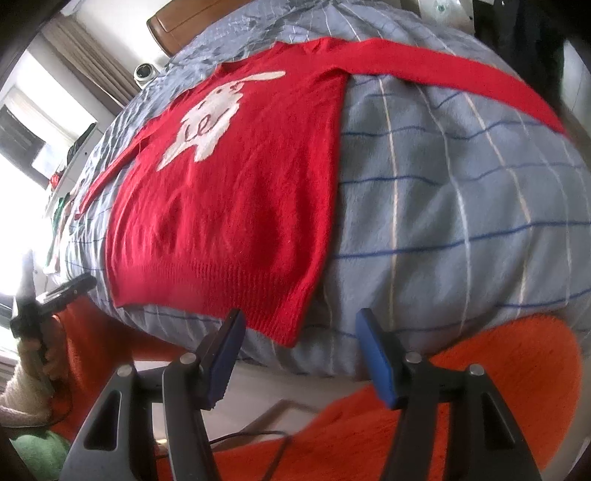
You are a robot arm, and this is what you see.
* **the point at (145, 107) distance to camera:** 609 mm
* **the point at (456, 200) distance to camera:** 120 mm
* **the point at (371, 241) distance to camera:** 137 mm
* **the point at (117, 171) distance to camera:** 359 mm
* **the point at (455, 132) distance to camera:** 148 mm
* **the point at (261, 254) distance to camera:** 165 mm
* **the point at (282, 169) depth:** 178 mm
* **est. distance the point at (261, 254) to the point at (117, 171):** 433 mm
